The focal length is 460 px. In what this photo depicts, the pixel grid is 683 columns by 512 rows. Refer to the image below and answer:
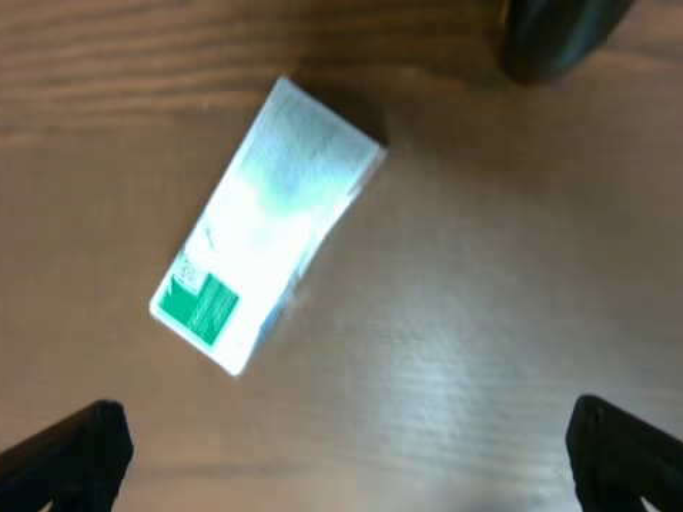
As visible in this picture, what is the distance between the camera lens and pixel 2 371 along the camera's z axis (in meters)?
0.285

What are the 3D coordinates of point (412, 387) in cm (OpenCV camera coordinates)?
(3.4, 6.3, 22.3)

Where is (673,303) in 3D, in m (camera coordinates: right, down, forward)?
(0.137, 0.019, 0.191)

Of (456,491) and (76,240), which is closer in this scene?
(456,491)

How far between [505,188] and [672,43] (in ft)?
0.261

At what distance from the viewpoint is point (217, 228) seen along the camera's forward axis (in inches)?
7.77

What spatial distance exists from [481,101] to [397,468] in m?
0.179

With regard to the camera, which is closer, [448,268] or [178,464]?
[448,268]

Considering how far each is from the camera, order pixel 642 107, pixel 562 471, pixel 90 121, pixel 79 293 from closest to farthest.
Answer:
pixel 642 107 < pixel 562 471 < pixel 90 121 < pixel 79 293

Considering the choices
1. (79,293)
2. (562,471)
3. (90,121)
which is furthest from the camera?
(79,293)

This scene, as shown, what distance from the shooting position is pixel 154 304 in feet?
0.702

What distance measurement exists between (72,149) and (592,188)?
256mm

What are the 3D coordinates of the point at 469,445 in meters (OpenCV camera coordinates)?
(0.062, 0.091, 0.222)

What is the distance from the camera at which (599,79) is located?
183 millimetres

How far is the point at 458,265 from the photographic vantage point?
0.684 ft

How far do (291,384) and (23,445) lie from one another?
0.564ft

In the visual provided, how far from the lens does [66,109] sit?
0.795 ft

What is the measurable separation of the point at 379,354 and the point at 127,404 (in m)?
0.154

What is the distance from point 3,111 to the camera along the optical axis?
0.252 meters

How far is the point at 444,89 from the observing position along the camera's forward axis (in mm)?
197

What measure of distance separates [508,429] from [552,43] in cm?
16.5

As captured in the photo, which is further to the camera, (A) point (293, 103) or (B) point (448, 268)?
(B) point (448, 268)

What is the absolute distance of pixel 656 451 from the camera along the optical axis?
6.9 centimetres
